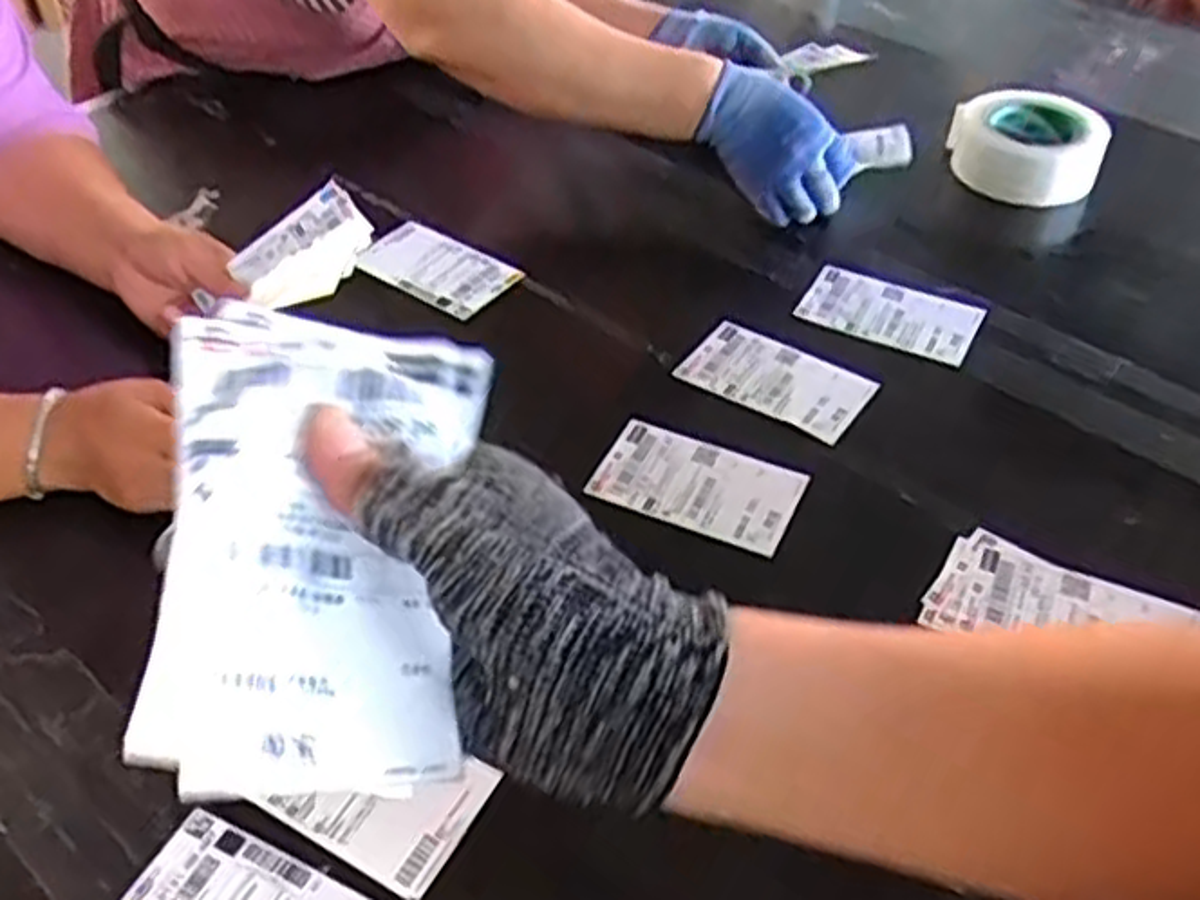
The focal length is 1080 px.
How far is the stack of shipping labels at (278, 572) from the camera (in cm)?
29.3
